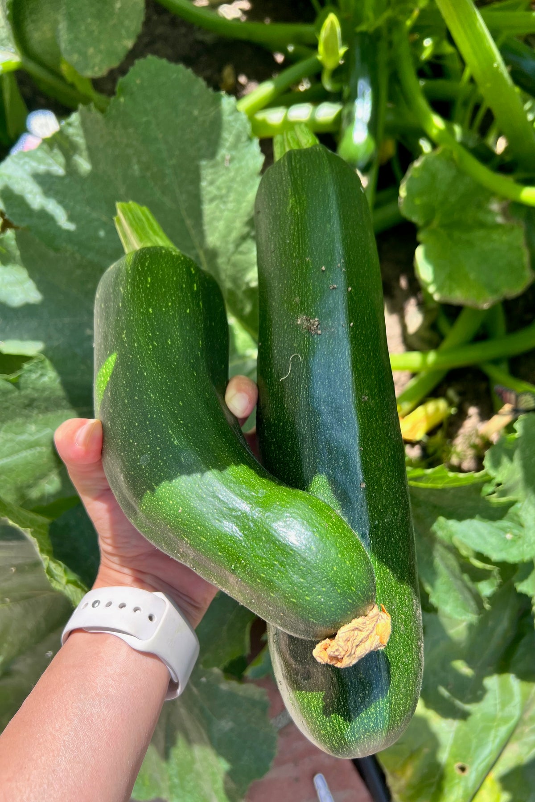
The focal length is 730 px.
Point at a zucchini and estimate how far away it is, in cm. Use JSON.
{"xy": [337, 434], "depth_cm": 31.6}
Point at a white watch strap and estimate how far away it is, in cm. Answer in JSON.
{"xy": [141, 627], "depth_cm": 33.3}
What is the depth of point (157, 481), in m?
0.287
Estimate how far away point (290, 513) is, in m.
0.282
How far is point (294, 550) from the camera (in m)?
0.274
